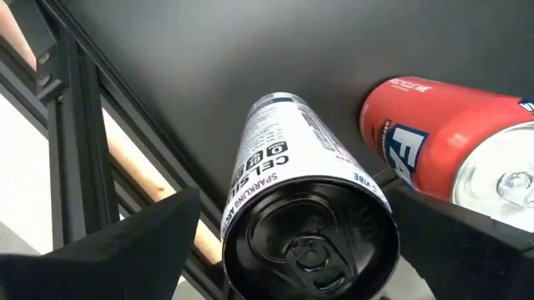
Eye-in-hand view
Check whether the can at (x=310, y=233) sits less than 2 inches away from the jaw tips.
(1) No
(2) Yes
2
